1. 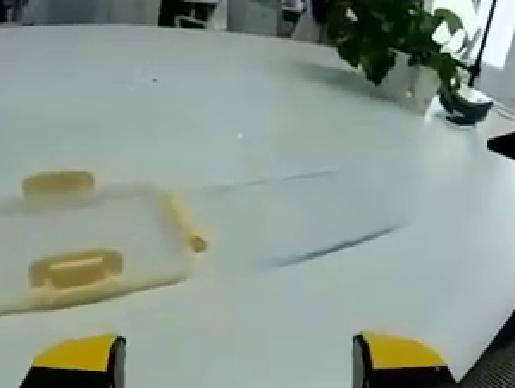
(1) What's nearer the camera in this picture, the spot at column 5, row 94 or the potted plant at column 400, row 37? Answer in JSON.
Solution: {"value": "spot at column 5, row 94"}
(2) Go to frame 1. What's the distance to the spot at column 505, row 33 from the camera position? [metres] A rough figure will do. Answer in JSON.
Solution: {"value_m": 4.32}
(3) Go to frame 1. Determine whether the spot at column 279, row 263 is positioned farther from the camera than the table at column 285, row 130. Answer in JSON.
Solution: {"value": false}
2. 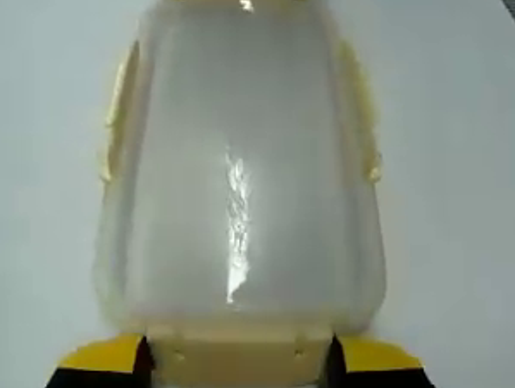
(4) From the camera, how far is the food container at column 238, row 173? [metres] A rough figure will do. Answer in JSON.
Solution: {"value_m": 0.14}
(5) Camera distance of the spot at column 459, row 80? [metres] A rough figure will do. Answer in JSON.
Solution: {"value_m": 0.18}
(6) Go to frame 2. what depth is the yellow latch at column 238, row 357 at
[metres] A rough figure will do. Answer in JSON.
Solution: {"value_m": 0.11}
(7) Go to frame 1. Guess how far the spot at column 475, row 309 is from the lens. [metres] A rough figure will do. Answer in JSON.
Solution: {"value_m": 0.28}
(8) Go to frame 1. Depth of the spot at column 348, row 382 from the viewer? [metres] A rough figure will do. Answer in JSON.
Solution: {"value_m": 0.20}
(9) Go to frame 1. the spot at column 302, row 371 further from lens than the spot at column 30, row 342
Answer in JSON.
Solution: {"value": true}
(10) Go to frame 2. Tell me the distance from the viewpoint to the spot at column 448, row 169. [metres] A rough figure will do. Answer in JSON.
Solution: {"value_m": 0.16}
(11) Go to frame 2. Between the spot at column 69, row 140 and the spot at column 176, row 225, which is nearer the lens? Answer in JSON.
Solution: {"value": "spot at column 176, row 225"}
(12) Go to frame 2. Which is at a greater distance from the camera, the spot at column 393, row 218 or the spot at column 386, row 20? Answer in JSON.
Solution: {"value": "spot at column 386, row 20"}
